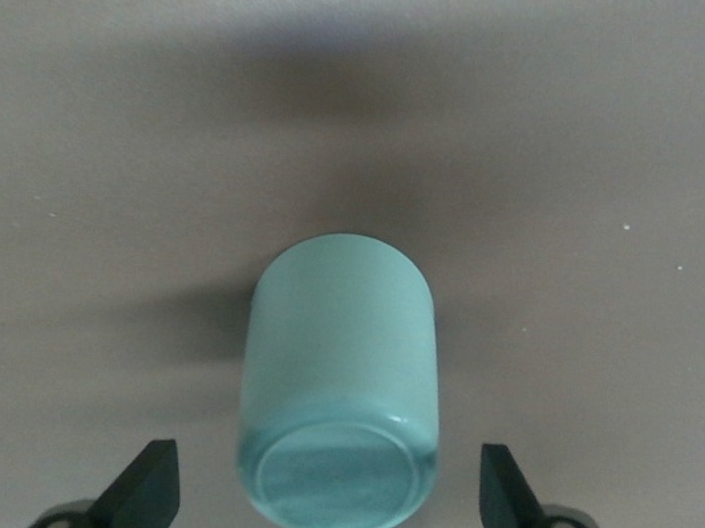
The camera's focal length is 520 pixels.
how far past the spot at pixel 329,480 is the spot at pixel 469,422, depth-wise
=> 4.0 inches
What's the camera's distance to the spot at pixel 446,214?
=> 7.6 inches
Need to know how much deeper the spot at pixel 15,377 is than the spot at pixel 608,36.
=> 2.3 inches
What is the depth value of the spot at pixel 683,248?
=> 7.8 inches
